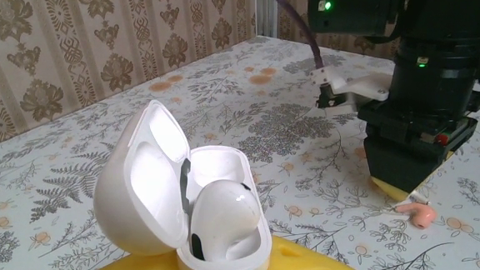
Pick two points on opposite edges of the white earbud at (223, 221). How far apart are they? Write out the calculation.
Physical span ~ 1.4 cm
Edges: (192, 213), (254, 230)
Apparent span = sqrt((254 - 192)**2 + (230 - 213)**2) = 64 px
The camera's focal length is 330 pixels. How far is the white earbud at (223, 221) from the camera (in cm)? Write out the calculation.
Distance = focal length * physical span / apparent span = 330 * 1.4 / 64 = 7.2 cm
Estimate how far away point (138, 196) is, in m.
0.061
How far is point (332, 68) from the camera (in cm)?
31.5
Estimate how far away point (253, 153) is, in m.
0.402
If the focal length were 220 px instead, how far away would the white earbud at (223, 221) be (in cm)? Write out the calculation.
Distance = focal length * physical span / apparent span = 220 * 1.4 / 64 = 4.8 cm
